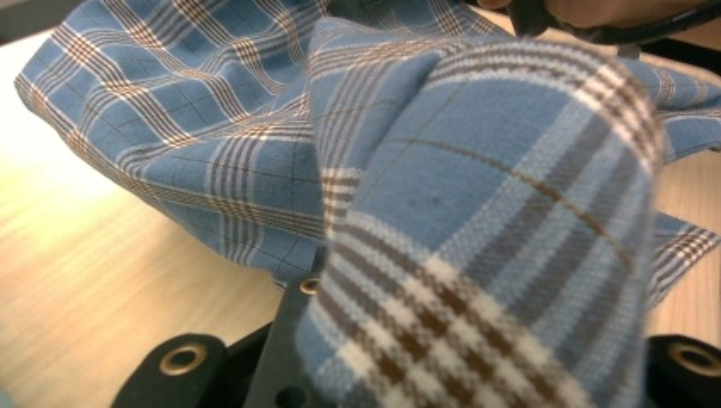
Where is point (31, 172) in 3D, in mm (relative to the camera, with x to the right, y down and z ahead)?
(-226, -22, 251)

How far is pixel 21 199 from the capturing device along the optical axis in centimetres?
23.6

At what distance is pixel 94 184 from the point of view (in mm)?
246

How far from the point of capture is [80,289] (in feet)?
0.646

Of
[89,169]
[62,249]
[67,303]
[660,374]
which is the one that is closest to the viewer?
[660,374]

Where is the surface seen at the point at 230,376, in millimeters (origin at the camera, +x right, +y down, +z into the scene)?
(-25, 33, 71)

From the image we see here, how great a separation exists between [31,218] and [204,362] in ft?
0.781

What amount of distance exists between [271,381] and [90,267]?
0.198m

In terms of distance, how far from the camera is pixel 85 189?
0.243 metres

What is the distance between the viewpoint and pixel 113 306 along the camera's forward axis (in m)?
0.191

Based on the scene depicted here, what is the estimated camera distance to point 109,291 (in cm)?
19.7

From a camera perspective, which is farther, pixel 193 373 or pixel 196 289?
pixel 196 289

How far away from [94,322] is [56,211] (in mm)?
91

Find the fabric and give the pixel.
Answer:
(475, 255)

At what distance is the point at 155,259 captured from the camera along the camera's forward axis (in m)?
0.210

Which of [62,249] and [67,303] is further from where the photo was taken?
[62,249]

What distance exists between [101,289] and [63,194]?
0.087 m

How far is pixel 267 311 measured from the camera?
0.191m
